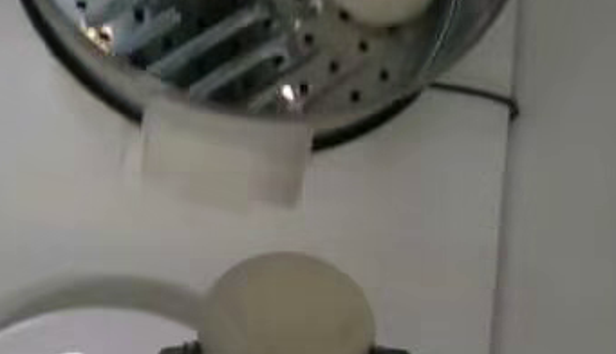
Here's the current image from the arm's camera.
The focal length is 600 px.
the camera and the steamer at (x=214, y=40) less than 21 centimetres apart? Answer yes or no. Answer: No.
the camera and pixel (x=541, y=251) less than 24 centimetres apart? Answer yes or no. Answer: No.
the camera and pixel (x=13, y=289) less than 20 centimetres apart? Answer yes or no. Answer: No.
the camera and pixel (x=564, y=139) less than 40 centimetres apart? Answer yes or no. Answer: No.
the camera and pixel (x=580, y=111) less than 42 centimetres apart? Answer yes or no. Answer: No.
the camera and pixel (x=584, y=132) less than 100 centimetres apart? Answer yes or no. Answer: Yes.
